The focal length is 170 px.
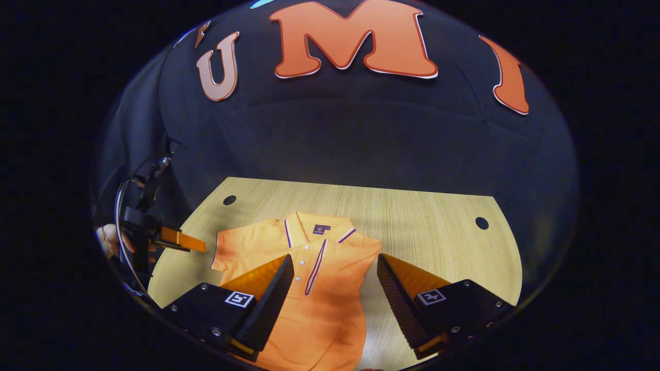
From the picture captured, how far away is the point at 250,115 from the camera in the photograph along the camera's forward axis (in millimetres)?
398

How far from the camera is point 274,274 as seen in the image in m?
0.106

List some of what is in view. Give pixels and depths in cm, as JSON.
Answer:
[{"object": "light wooden table", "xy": [438, 226], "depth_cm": 36.2}, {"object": "sleeve", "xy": [232, 252], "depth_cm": 32.5}, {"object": "orange shirt", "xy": [314, 288], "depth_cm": 26.3}]

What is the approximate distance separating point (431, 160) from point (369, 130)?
0.191 metres

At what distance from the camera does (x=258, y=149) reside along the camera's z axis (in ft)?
1.625

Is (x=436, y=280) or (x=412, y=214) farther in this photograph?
(x=412, y=214)

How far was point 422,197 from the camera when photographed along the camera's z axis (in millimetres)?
461

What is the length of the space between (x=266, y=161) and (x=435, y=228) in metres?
0.572

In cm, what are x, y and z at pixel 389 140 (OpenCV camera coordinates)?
(14.1, -13.8, 37.0)

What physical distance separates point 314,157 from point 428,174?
0.338 meters

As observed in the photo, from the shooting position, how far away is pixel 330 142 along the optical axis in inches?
16.46

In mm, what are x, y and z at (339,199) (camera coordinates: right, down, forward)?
(23, 32, 484)

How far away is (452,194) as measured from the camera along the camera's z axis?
45.2 centimetres

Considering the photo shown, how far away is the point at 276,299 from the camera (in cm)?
8.6

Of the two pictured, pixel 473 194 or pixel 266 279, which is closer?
pixel 266 279

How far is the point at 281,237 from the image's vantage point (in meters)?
0.366

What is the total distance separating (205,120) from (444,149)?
773mm

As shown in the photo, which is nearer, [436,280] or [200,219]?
[436,280]
